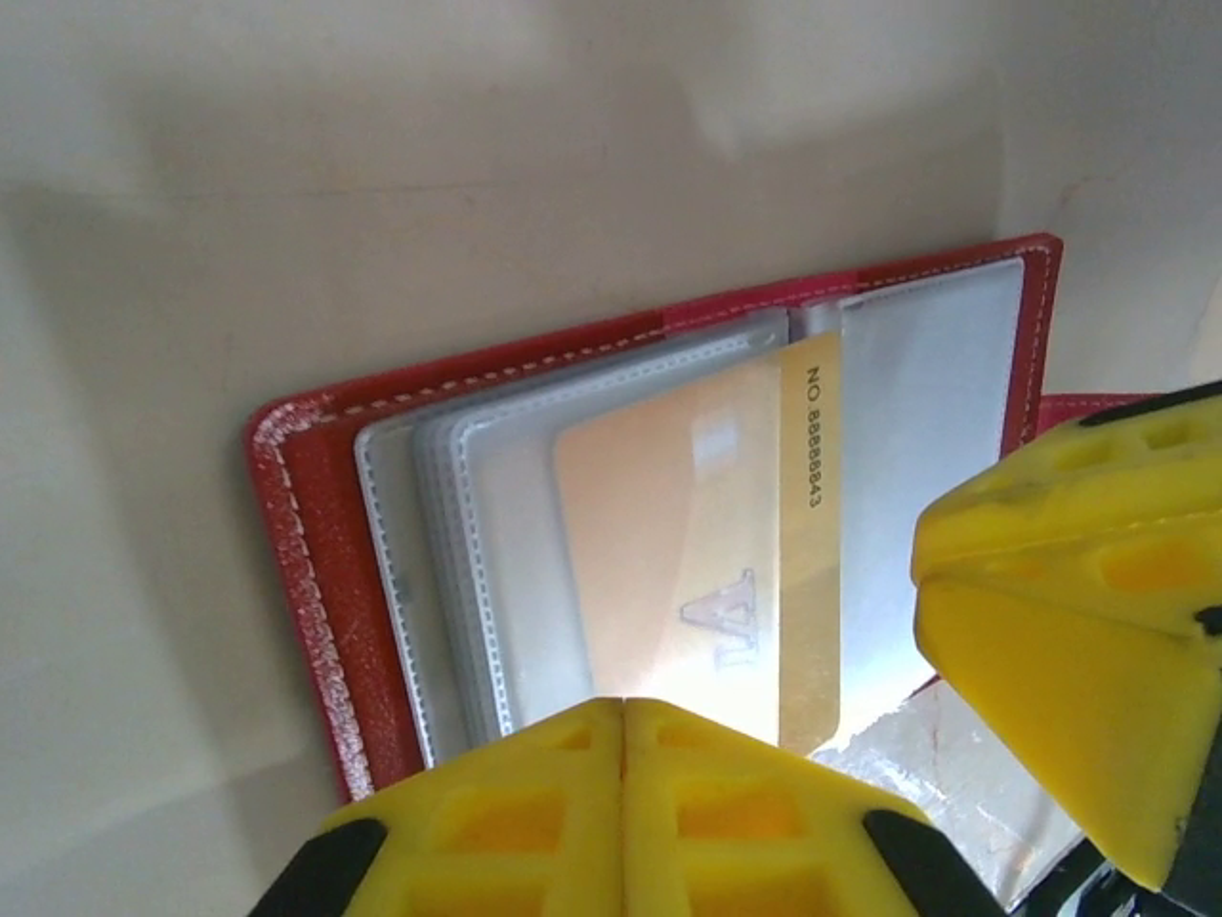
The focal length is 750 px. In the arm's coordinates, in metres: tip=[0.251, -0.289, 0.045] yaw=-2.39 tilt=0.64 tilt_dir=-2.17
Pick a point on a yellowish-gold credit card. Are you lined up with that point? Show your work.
Yellowish-gold credit card: at (669, 535)
Going straight down, the gripper lands at: (559, 679)
Error right in the image ≈ 0.019 m
Error up in the image ≈ 0.018 m
Image right, in the arm's axes = (cos(yaw), sin(yaw)) = (cos(-2.39), sin(-2.39)) = (-0.731, -0.683)
Image up, in the arm's axes = (-sin(yaw), cos(yaw)) = (0.683, -0.731)
Move = error right × image right + error up × image up = 0.019 × (-0.731, -0.683) + 0.018 × (0.683, -0.731) = (-0.002, -0.026) m
Target = tip + move = (0.251, -0.289) + (-0.002, -0.026) = (0.249, -0.315) m
Length of the move = √((-0.002)² + (-0.026)²) = 0.026 m
Lined up (within 0.02 m)? 0.026 ≥ 0.02, so no
